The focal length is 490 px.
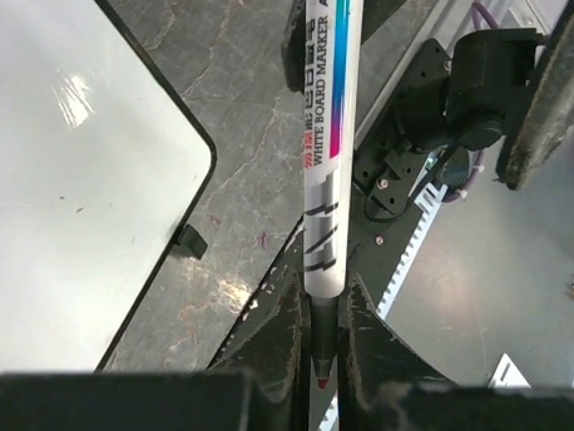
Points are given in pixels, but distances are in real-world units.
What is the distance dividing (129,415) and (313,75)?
2.97 inches

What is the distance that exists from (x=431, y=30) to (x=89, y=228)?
1.413 ft

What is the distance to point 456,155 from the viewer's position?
1.714ft

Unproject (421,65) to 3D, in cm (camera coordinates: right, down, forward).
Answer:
(14.3, -15.9, 50.9)

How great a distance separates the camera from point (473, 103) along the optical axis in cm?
38.7

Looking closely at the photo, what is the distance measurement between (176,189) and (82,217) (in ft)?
0.23

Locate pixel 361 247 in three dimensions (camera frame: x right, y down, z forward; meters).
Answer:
(0.070, 0.030, 0.458)

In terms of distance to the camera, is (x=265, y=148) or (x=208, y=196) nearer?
(x=208, y=196)

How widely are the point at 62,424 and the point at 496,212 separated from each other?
0.60 m

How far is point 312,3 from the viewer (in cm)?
9.0

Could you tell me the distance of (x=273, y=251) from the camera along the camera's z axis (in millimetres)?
415

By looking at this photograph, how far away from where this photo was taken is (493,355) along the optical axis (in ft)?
1.79

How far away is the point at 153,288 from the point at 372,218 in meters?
0.21

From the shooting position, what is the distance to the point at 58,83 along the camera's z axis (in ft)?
0.77

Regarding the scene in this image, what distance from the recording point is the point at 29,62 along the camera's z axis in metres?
0.22

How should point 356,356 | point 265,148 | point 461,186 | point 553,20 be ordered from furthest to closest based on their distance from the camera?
point 553,20 > point 461,186 > point 265,148 > point 356,356

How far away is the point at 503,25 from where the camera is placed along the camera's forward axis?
60.4cm

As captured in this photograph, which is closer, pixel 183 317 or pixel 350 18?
pixel 350 18

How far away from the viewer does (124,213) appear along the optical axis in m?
0.29

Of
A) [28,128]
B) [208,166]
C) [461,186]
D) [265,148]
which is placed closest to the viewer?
[28,128]

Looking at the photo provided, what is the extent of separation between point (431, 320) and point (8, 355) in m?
0.38

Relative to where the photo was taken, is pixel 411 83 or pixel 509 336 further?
pixel 509 336

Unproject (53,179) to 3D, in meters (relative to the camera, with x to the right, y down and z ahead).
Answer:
(-0.112, -0.017, 0.246)
